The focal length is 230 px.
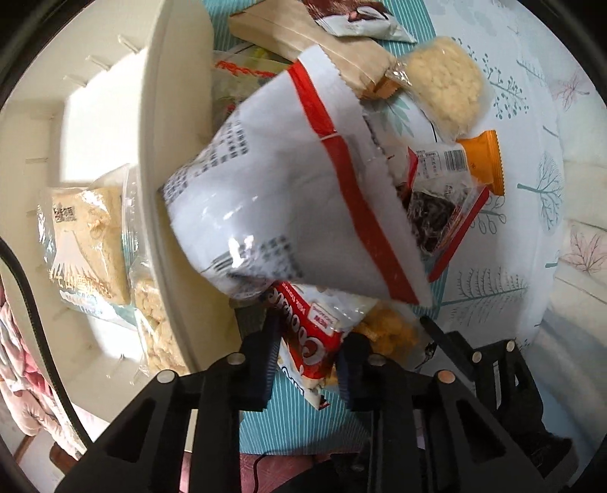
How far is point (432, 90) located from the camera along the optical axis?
96mm

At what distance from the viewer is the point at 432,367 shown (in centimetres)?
17.7

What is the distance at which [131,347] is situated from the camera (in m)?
0.17

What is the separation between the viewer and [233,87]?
0.354 feet

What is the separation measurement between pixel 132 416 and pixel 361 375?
79 mm

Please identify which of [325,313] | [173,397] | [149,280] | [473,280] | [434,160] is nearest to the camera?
[173,397]

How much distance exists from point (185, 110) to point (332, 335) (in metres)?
0.12

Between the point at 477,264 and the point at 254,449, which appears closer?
the point at 477,264

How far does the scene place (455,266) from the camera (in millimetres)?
158

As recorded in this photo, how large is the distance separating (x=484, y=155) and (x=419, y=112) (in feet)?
0.19

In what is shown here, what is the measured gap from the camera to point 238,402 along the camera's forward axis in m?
0.07

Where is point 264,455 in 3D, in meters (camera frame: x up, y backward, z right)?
(-0.258, -0.221, -0.048)

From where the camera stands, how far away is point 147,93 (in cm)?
5.4

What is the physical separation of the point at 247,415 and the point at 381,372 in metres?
0.19

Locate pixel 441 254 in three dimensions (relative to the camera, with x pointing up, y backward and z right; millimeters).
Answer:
(2, -153, 104)

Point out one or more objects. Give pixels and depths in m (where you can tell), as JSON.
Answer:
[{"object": "pale crumbly cake", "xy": [444, 83], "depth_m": 0.093}, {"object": "tan packet", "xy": [314, 41]}, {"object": "red-and-white cookie packet", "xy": [310, 337], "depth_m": 0.097}, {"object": "orange packet", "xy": [485, 166], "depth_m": 0.118}, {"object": "cream storage bin", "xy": [174, 126], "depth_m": 0.079}]

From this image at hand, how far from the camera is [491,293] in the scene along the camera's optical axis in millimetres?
168

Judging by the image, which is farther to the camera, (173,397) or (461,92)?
(461,92)
